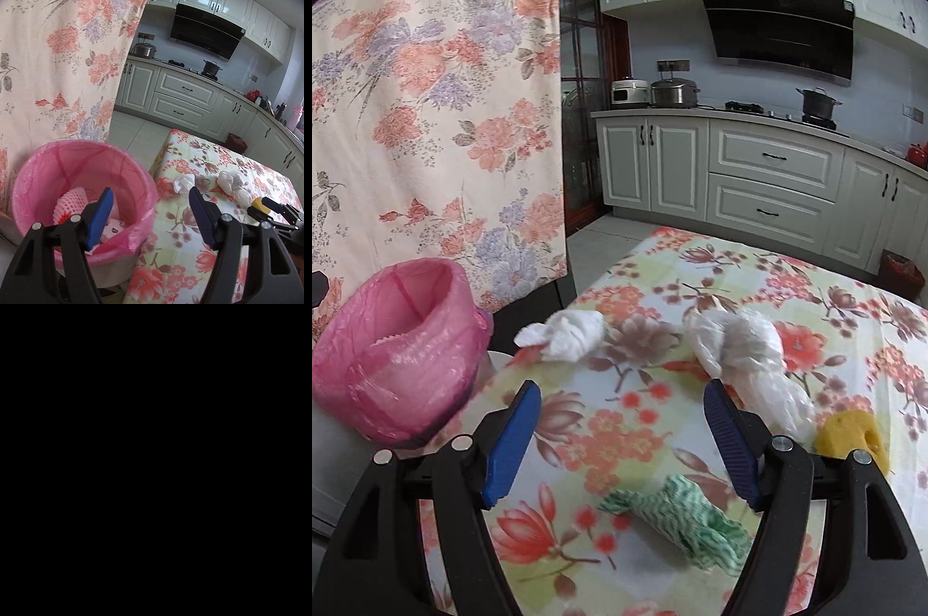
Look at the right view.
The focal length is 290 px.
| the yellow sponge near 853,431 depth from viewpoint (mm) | 154 |
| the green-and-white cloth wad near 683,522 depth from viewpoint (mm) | 133 |
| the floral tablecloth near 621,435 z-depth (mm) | 217 |
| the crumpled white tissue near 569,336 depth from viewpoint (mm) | 256 |
